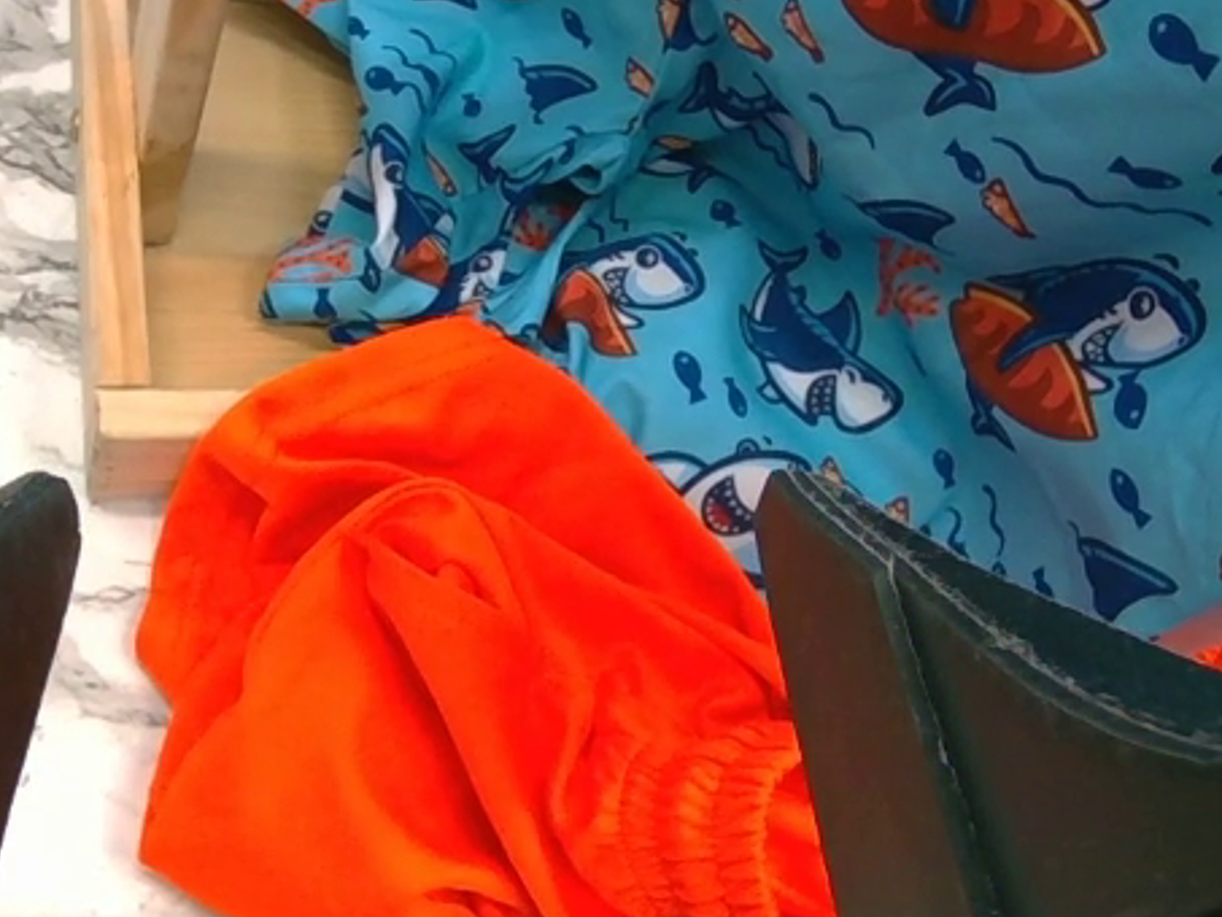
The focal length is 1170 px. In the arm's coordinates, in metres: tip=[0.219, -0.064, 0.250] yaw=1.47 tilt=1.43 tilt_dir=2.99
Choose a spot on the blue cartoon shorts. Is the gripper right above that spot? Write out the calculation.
Blue cartoon shorts: pixel (972, 47)
Going straight down, the gripper lands at: (198, 796)
Gap right in the image ~ 0.158 m
Gap up in the image ~ 0.165 m
Image right, in the arm's axes = (cos(yaw), sin(yaw)) = (cos(1.47), sin(1.47)) = (0.101, 0.995)
Image up, in the arm's axes = (-sin(yaw), cos(yaw)) = (-0.995, 0.101)
Move = gap right * image right + gap up * image up = 0.158 * (0.101, 0.995) + 0.165 * (-0.995, 0.101) = (-0.148, 0.174) m
Goal = tip + move = (0.219, -0.064) + (-0.148, 0.174) = (0.071, 0.110) m
Length of the move = sqrt((-0.148)**2 + 0.174**2) = 0.228 m
Lined up (within 0.02 m)? 0.228 >= 0.02, so no
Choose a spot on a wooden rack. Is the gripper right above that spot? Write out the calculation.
Wooden rack: pixel (244, 120)
Going straight down, the gripper lands at: (198, 796)
Gap right in the image ~ -0.008 m (as if seen from straight overhead; perspective puts the point's pixel right of the landing spot)
Gap up in the image ~ 0.261 m
Image right, in the arm's axes = (cos(yaw), sin(yaw)) = (cos(1.47), sin(1.47)) = (0.101, 0.995)
Image up, in the arm's axes = (-sin(yaw), cos(yaw)) = (-0.995, 0.101)
Move = gap right * image right + gap up * image up = -0.008 * (0.101, 0.995) + 0.261 * (-0.995, 0.101) = (-0.261, 0.018) m
Goal = tip + move = (0.219, -0.064) + (-0.261, 0.018) = (-0.042, -0.046) m
Length of the move = sqrt((-0.261)**2 + 0.018**2) = 0.262 m
Lined up (within 0.02 m)? 0.262 >= 0.02, so no
